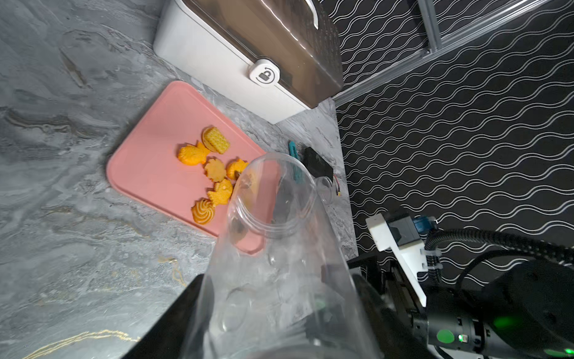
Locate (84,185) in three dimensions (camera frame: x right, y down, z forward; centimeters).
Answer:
(-25.9, 0.7, 25.8)

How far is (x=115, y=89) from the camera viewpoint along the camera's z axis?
0.303m

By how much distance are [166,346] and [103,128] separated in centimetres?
33.5

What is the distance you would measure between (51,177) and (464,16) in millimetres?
1037

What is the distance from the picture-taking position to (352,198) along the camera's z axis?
896 mm

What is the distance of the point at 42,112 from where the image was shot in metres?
0.240

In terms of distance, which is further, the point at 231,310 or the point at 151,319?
the point at 151,319

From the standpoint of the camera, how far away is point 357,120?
91.9cm

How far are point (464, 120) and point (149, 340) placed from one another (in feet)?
2.951

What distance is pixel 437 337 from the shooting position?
8.83 inches

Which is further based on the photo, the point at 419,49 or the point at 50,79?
the point at 419,49

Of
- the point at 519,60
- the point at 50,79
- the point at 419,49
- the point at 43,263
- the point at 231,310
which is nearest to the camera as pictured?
the point at 231,310

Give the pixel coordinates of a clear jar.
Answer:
(270, 253)

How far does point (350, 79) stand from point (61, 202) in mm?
903

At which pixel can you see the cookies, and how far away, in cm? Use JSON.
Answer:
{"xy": [213, 169], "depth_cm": 39.4}

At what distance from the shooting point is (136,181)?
0.978 ft

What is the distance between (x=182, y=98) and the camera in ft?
1.248

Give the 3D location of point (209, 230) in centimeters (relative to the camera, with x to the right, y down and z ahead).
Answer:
(-13.9, 8.5, 37.1)

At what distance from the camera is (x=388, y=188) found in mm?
807
